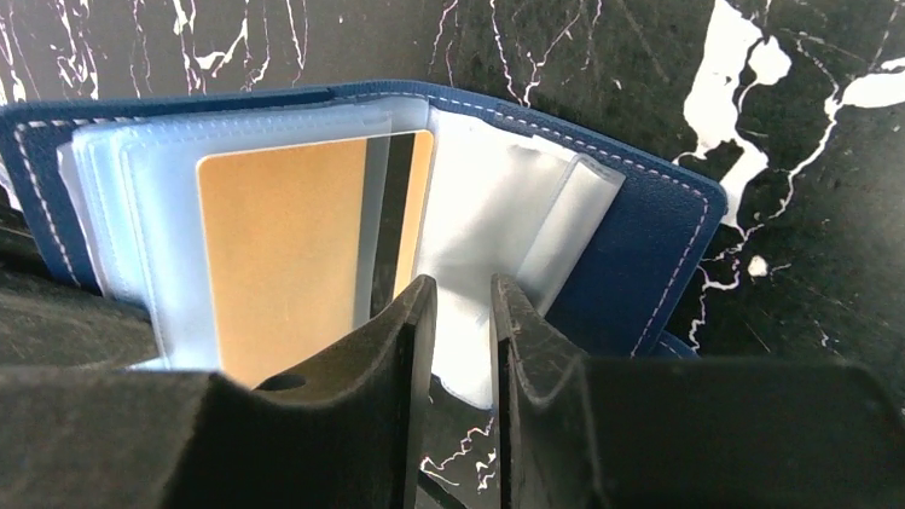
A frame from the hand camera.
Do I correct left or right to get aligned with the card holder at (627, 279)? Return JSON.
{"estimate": "right"}
